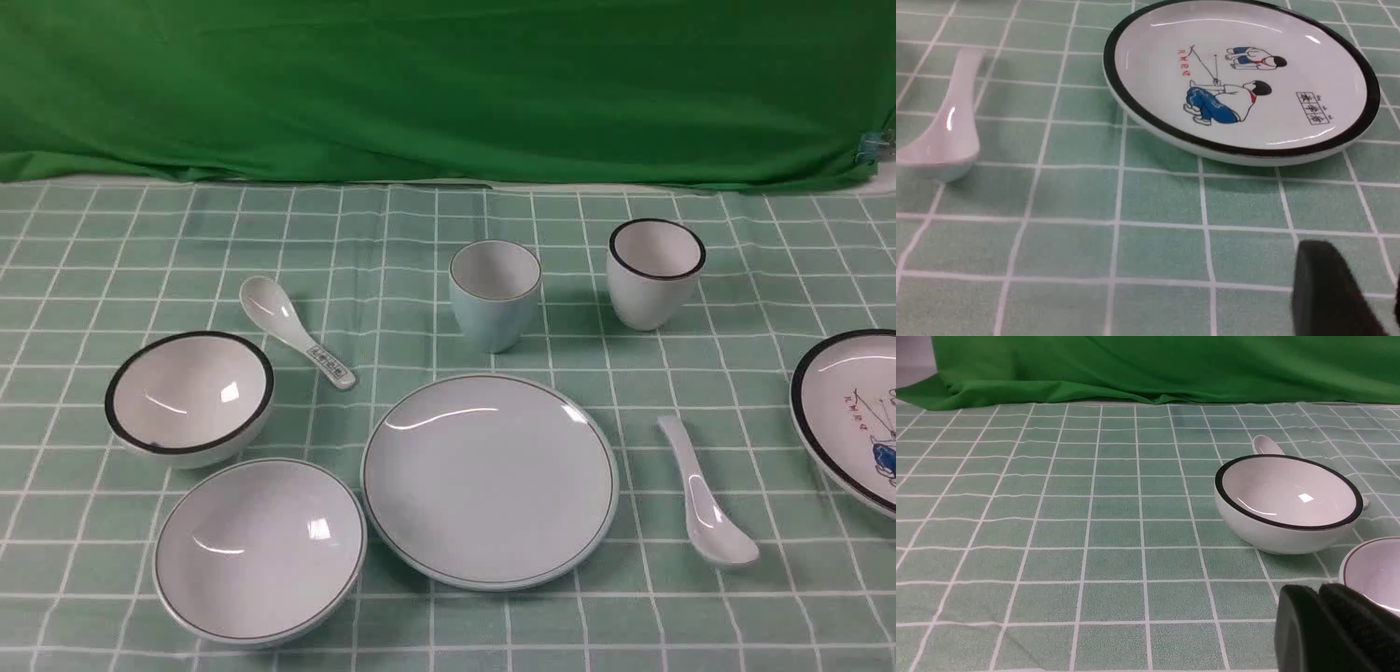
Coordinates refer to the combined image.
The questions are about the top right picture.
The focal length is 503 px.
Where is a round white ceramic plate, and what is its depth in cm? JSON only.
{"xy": [1239, 80], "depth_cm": 37.1}
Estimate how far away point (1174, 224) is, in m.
0.276
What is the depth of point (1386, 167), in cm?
32.9
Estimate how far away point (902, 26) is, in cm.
38.5
